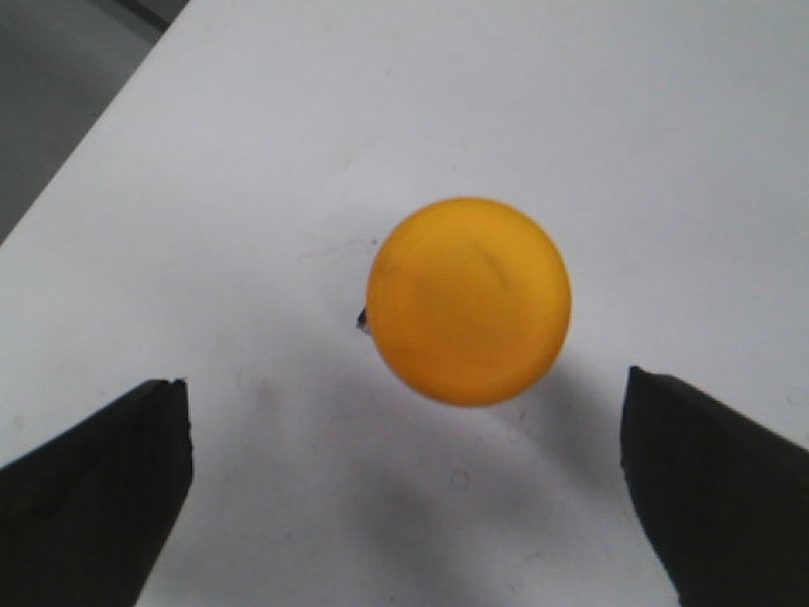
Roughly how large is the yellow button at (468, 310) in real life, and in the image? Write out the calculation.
Actual span ≈ 3.8 cm
Opposite edges: (468, 197), (468, 405)
Apparent span = 405 - 197 = 208 px
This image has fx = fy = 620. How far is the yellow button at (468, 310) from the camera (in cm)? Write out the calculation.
Distance = focal length * actual span / apparent span = 620 * 3.8 / 208 = 11.3 cm
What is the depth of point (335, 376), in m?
0.183
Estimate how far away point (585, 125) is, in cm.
19.8
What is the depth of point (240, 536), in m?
0.176
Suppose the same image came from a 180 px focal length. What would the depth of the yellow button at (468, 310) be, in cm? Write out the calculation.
Distance = focal length * actual span / apparent span = 180 * 3.8 / 208 = 3.3 cm
